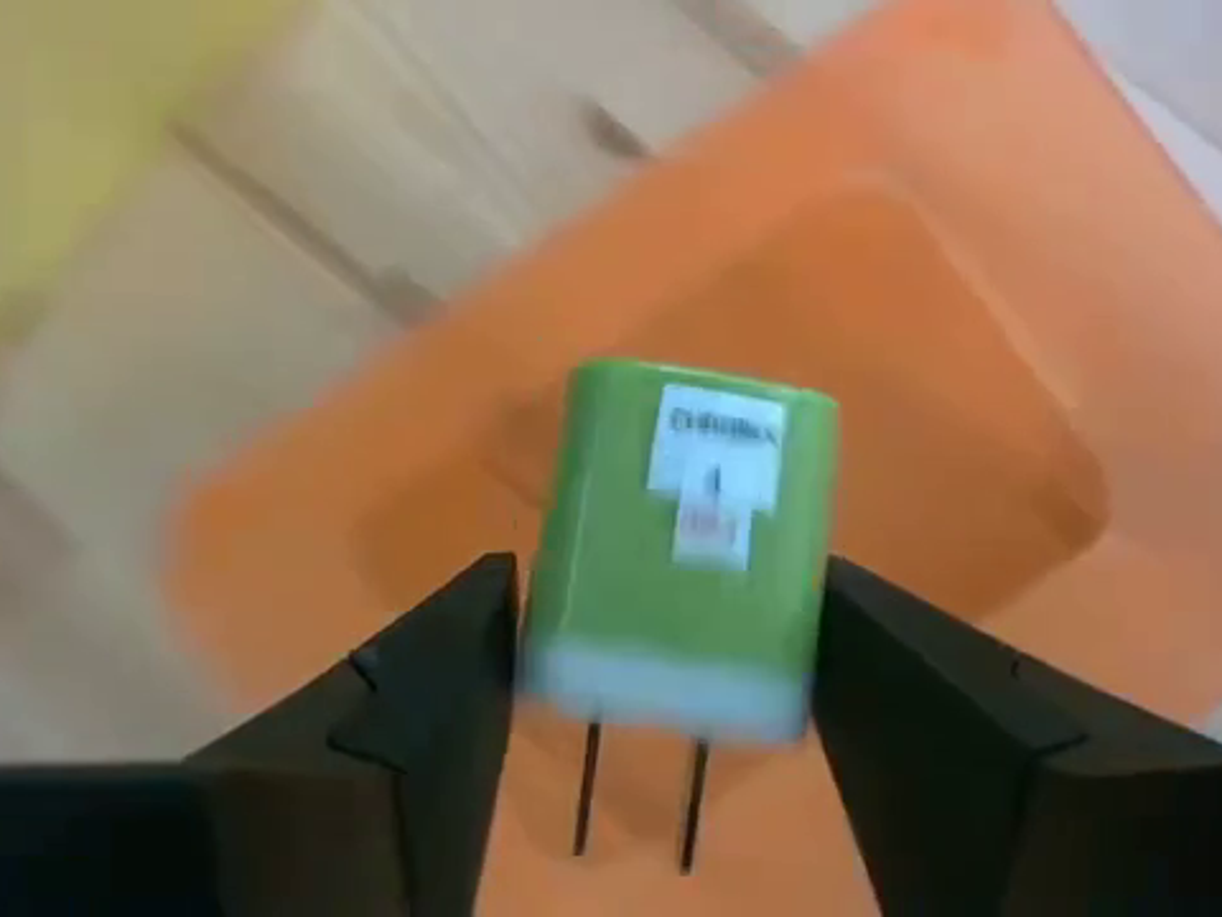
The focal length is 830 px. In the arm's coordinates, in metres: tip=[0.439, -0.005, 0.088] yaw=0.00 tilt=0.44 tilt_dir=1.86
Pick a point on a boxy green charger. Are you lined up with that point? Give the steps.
Boxy green charger: pixel (681, 551)
Going straight down, the gripper lands at: (676, 599)
Error right in the picture ~ 0.002 m
Error up in the picture ~ 0.007 m
Picture right, in the arm's axes = (cos(yaw), sin(yaw)) = (cos(0.00), sin(0.00)) = (1.000, 0.000)
Picture up, in the arm's axes = (-sin(yaw), cos(yaw)) = (0.000, 1.000)
Move = error right * picture right + error up * picture up = 0.002 * (1.000, 0.000) + 0.007 * (0.000, 1.000) = (0.002, 0.007) m
New position = tip + move = (0.439, -0.005) + (0.002, 0.007) = (0.441, 0.002) m
Distance to move = sqrt(0.002**2 + 0.007**2) = 0.007 m
Lined up (within 0.02 m)? 0.007 < 0.02, so yes
